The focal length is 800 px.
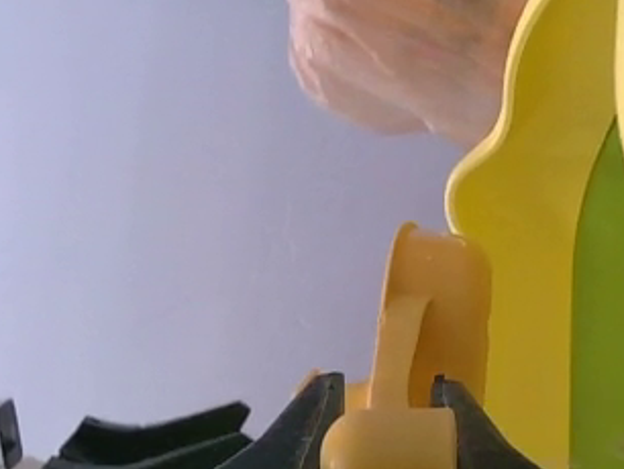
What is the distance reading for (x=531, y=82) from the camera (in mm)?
363

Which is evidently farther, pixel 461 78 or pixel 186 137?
pixel 186 137

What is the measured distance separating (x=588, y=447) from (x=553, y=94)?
17.8 cm

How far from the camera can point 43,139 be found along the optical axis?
1003mm

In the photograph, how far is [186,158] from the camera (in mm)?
993

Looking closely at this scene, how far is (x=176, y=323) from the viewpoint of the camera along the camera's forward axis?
3.133 feet

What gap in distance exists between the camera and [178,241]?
97.3 centimetres

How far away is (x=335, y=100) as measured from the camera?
0.422m

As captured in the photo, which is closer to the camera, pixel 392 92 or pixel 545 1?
pixel 545 1

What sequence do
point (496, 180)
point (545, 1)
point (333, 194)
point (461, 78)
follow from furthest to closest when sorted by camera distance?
point (333, 194) > point (496, 180) > point (461, 78) > point (545, 1)

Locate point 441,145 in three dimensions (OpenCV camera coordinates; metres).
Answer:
(0.160, -0.108, 0.984)

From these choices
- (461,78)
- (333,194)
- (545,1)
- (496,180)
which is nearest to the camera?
(545,1)

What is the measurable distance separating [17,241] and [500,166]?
0.725 meters

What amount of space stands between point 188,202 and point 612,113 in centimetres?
65.9

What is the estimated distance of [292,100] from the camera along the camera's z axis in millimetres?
1001

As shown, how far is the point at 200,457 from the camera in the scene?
502mm

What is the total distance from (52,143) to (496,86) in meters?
0.732

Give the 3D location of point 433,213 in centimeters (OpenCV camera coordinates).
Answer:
(14.8, -2.5, 96.8)

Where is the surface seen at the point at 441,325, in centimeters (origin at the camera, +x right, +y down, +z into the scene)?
(3.3, 2.3, 20.3)

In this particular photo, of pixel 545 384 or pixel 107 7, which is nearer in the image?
pixel 545 384

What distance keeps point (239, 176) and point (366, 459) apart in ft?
2.904

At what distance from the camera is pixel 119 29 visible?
3.368 feet

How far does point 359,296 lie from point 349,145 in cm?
18.5
